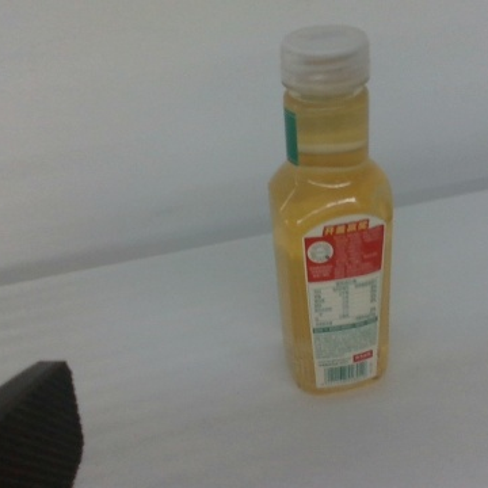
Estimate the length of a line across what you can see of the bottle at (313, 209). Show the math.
Real span ~ 6.1 cm
Endpoints: (271, 214), (392, 202)
Span in the image = sqrt((392 - 271)**2 + (214 - 202)**2) = 122 px
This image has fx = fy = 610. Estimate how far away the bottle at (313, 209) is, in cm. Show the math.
Depth = focal length * real span / span in the image = 610 * 6.1 / 122 = 30.5 cm
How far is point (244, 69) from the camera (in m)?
0.475
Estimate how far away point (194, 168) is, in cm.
51.4
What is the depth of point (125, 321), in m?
0.440
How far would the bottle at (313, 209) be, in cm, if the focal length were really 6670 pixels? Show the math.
Depth = focal length * real span / span in the image = 6670 * 6.1 / 122 = 333.5 cm
